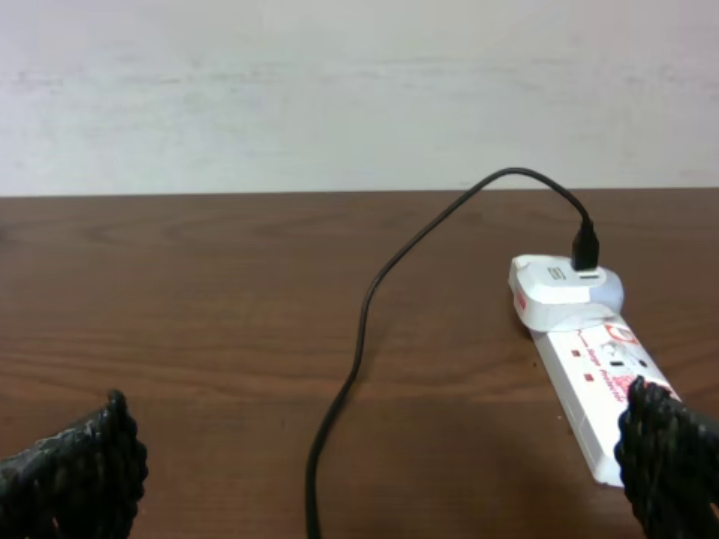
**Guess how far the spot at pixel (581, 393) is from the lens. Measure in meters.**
About 0.282 m

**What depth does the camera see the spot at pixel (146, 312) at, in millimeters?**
About 414 mm

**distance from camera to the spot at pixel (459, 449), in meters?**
About 0.283 m

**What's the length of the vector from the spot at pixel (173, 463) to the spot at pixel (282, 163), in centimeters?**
About 39.9 cm

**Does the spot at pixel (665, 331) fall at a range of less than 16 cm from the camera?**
No

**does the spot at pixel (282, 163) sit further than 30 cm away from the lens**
Yes

